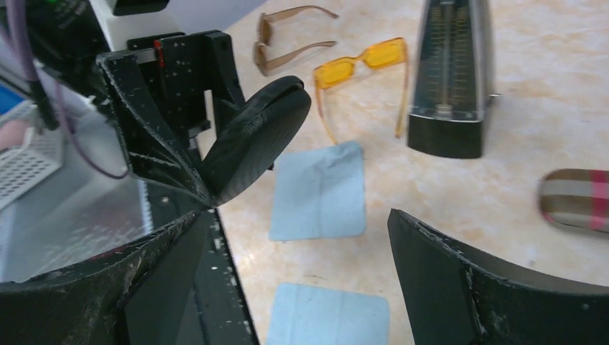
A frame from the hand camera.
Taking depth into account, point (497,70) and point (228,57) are 0.367 m apart.
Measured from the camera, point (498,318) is 0.068 m away.
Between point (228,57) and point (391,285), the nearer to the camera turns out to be point (228,57).
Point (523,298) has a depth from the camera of 0.060 m.
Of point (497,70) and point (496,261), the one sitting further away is point (497,70).
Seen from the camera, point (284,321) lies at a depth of 0.372 m.
